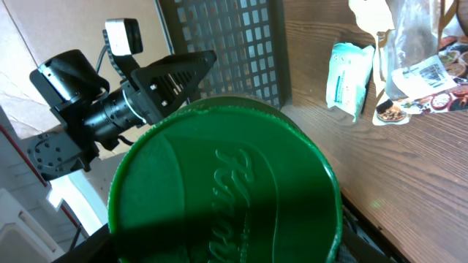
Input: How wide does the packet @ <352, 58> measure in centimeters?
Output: Around 6.5 cm across.
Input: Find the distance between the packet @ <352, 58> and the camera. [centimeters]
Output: It's roughly 35.5 cm from the lens.
